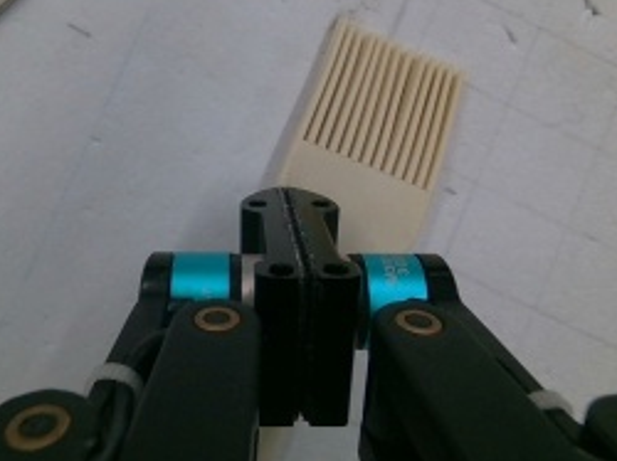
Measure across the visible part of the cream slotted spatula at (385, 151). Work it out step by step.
Actual span: about 3.6 cm
Endpoints: (294, 111), (441, 176)
Span in pixels = sqrt((441 - 294)^2 + (176 - 111)^2) = 161 px
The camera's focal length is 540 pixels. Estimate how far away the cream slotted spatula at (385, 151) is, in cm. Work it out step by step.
Depth = focal length * actual span / span in pixels = 540 * 3.6 / 161 = 12.1 cm
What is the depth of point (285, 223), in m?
0.086
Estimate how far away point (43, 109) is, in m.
0.113
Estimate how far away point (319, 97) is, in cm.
11.6
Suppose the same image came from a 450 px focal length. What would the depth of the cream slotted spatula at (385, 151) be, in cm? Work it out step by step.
Depth = focal length * actual span / span in pixels = 450 * 3.6 / 161 = 10.1 cm
